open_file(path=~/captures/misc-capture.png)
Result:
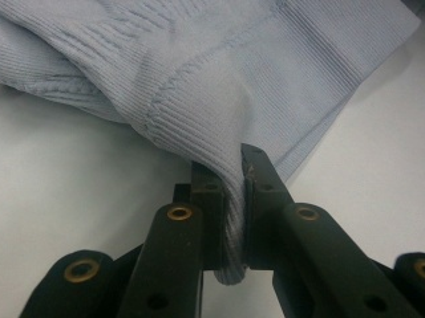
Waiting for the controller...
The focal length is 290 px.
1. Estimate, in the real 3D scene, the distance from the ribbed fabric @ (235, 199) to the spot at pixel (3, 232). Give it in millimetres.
95 millimetres.
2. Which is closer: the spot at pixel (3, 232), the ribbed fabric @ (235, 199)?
The ribbed fabric @ (235, 199).
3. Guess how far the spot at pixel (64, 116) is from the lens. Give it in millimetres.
133 millimetres.
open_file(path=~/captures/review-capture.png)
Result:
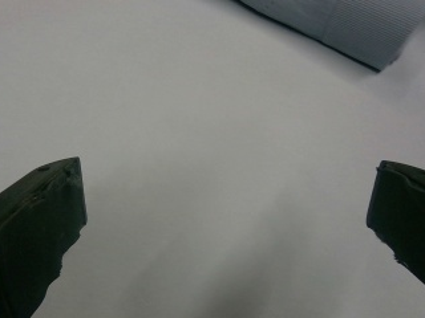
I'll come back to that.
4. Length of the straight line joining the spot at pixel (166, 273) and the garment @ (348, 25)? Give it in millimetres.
223 millimetres.
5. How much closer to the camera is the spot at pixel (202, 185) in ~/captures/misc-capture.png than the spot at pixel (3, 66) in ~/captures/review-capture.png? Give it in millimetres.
104 millimetres.
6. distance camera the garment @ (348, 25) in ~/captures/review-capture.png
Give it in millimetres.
228 millimetres.
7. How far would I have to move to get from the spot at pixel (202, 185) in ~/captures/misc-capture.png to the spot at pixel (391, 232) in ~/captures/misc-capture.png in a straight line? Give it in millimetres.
98 millimetres.
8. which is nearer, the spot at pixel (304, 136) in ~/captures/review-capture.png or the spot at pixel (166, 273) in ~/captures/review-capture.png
The spot at pixel (166, 273) in ~/captures/review-capture.png.
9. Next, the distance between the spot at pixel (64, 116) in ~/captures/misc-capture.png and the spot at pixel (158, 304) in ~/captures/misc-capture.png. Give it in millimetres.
113 millimetres.
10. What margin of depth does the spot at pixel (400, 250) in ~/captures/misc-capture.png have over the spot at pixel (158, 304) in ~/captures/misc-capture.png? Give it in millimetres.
79 millimetres.
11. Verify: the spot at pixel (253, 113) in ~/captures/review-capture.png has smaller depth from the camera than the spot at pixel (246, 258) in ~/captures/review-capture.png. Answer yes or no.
No.
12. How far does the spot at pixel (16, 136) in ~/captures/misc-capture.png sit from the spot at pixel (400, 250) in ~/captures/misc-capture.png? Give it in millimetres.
179 millimetres.
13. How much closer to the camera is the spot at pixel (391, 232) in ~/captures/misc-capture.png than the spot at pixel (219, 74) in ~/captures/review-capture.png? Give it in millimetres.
79 millimetres.
